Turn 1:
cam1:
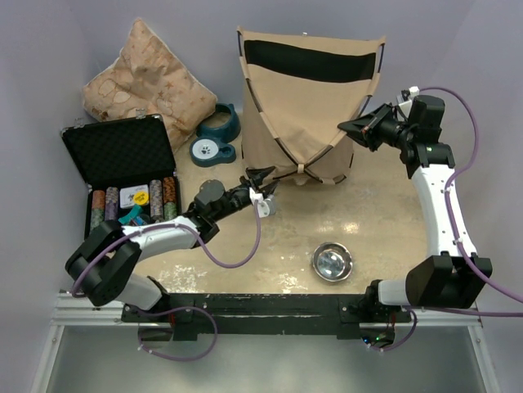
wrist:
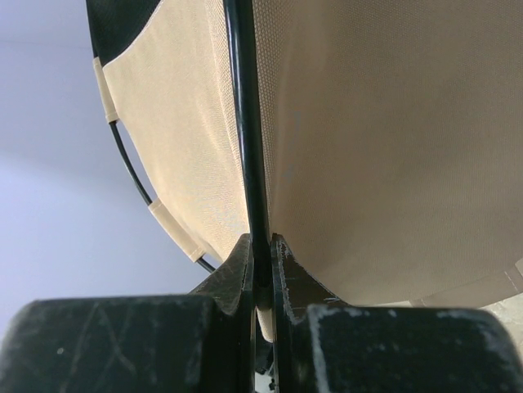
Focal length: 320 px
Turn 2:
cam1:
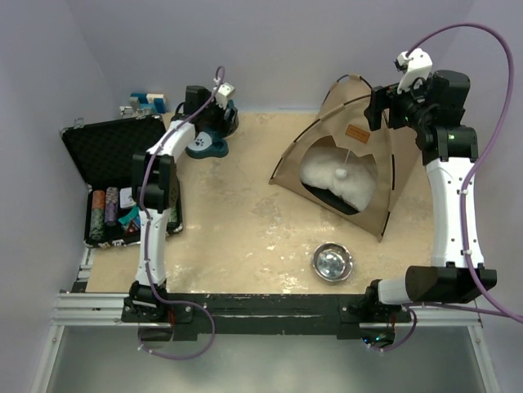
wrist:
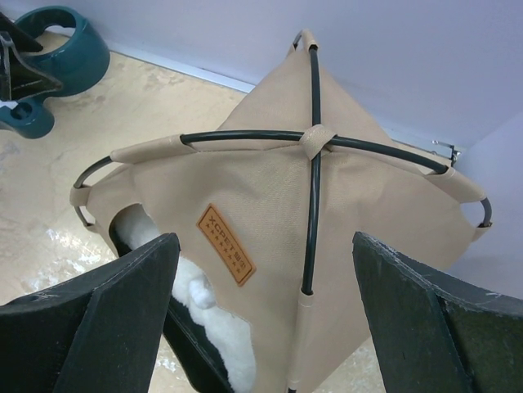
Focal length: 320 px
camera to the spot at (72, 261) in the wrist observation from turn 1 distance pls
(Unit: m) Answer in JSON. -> {"value_m": 0.784}
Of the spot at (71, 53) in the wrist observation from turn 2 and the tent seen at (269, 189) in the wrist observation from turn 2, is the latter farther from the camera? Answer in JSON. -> {"value": false}
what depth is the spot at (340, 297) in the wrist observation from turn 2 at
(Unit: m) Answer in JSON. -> {"value_m": 0.253}
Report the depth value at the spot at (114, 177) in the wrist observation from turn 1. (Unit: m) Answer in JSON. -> {"value_m": 0.822}
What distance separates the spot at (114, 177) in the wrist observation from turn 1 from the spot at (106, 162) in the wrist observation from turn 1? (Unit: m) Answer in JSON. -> {"value_m": 0.043}
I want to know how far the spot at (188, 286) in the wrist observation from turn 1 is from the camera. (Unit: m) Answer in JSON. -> {"value_m": 0.902}
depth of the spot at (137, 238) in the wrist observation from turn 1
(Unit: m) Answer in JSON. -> {"value_m": 0.846}
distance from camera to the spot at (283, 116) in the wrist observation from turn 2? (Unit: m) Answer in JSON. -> {"value_m": 0.232}
